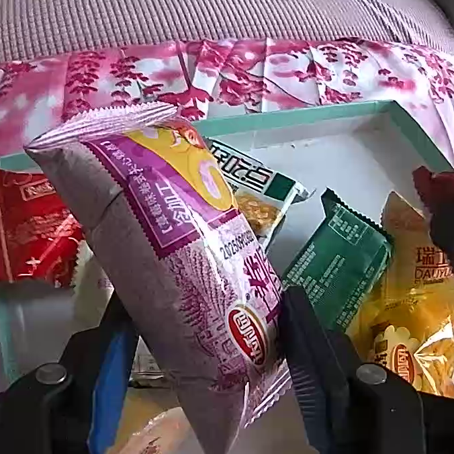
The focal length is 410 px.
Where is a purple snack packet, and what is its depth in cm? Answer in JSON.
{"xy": [134, 174], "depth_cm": 9.8}
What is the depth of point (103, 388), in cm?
7.6
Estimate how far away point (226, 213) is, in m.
0.110
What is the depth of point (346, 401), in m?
0.070
